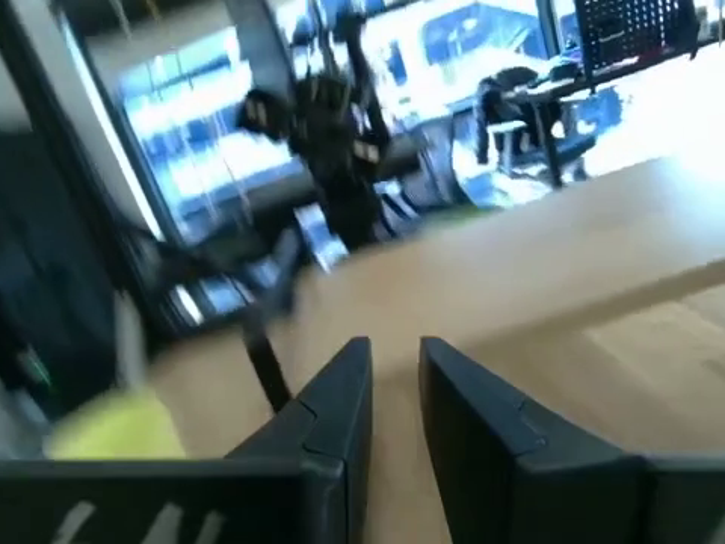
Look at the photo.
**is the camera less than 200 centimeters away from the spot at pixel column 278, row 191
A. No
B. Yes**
B.

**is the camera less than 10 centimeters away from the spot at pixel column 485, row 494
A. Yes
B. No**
A.

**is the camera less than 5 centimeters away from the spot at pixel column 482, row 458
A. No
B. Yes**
A.

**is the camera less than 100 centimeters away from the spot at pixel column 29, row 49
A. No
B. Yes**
B.

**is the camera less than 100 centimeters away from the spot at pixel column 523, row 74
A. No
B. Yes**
A.

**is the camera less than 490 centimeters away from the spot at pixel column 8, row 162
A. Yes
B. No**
A.

